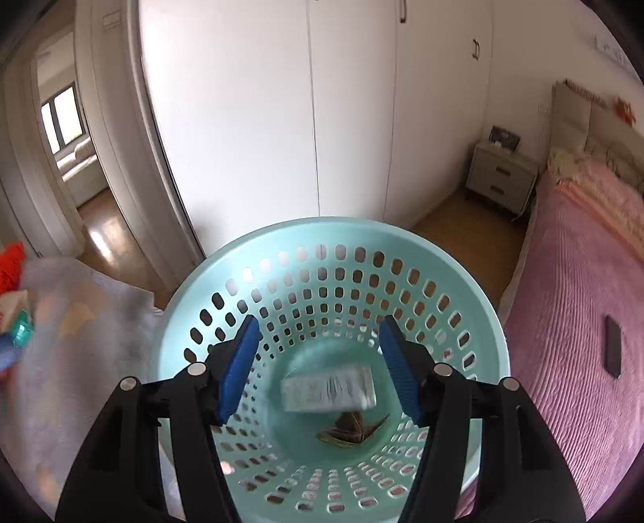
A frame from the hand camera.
<question>Nearer to camera: the point at x=356, y=122, or the point at x=485, y=143?</question>
<answer>point at x=356, y=122</answer>
<question>Estimate, in the real 3D scene, the distance from the point at x=509, y=168 to the point at x=356, y=122. [cm] Round it.</question>
<answer>126</answer>
<question>Need to know the nearer one: the point at x=370, y=161 or the point at x=483, y=147.</question>
<answer>point at x=370, y=161</answer>
<question>Compute the norm of the vector from the point at x=485, y=143 to the point at x=164, y=99. [cm] Round it.</question>
<answer>188</answer>
<question>Please estimate how far the point at x=520, y=341 lies from the point at x=370, y=161. [cm] Round it.</question>
<answer>68</answer>
